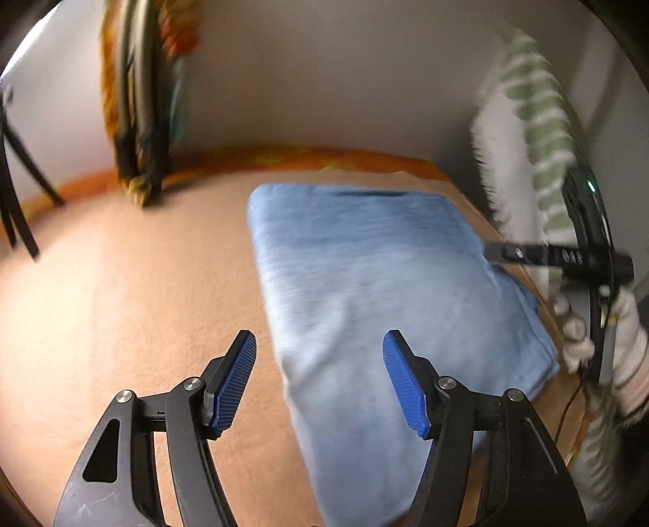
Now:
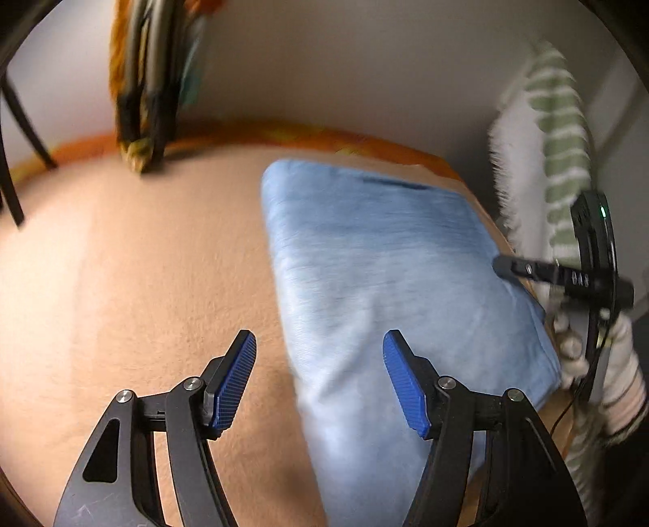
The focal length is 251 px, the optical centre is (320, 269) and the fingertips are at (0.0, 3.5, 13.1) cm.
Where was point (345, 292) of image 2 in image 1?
[322, 296]
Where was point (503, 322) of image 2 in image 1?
[487, 313]
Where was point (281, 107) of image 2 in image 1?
[266, 133]
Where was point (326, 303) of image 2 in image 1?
[303, 306]
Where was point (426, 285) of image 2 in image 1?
[402, 284]
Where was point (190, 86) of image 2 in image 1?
[179, 122]
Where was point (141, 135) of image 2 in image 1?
[139, 172]
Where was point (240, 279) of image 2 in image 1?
[234, 294]
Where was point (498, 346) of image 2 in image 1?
[482, 336]
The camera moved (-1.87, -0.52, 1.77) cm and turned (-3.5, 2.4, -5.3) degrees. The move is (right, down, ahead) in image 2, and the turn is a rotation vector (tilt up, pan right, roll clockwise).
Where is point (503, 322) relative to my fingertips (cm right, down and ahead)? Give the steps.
Same point in image 1: (487, 313)
Lens distortion: too large to triangulate
Depth: about 18.8 cm
Right of the camera: about 17.5 cm
Down from the camera: about 5.1 cm
Offset = (right, down, depth) - fingertips = (17.5, 5.1, 18.8) - (0.0, 3.5, 13.1) = (17.5, 1.6, 5.7) cm
Between the fingers? no
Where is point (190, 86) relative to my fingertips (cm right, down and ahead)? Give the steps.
Same point in image 1: (179, 122)
Lens distortion: too large to triangulate
Depth: about 15.3 cm
Right of the camera: about -11.4 cm
Down from the camera: about -16.1 cm
Offset = (right, down, depth) - fingertips = (-11.4, -16.1, 15.3) - (0.0, 3.5, 13.1) = (-11.4, -19.6, 2.2) cm
Between the fingers? no
